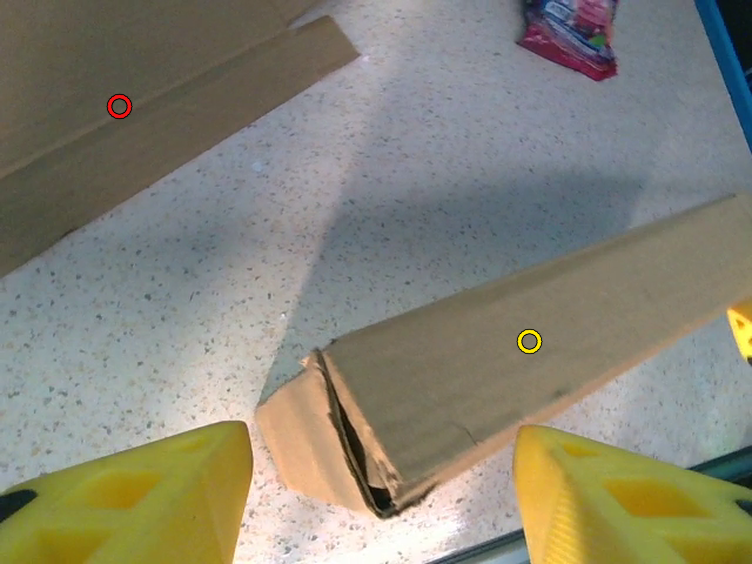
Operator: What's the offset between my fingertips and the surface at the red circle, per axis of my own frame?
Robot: Travel 6.9 in left, 1.6 in up and 9.7 in forward.
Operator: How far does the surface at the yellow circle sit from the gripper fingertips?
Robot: That's about 3.5 in.
